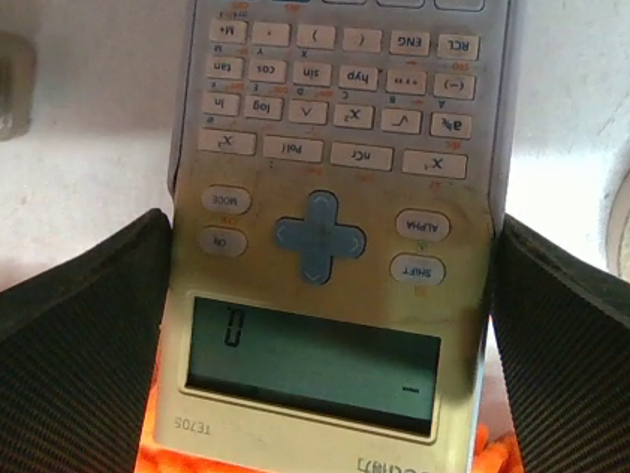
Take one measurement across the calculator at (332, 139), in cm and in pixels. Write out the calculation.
Real size ≈ 7.0 cm
Opposite edges: (178, 125), (507, 155)
Size in the image = sqrt((507 - 178)^2 + (155 - 125)^2) = 330 px
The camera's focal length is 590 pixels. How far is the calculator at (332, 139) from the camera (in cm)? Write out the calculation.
Depth = focal length * real size / size in the image = 590 * 7.0 / 330 = 12.5 cm
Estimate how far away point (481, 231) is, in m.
0.119
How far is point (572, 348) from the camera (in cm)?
7.0
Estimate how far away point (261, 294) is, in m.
0.125
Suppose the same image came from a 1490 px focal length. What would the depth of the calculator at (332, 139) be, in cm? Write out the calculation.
Depth = focal length * real size / size in the image = 1490 * 7.0 / 330 = 31.6 cm
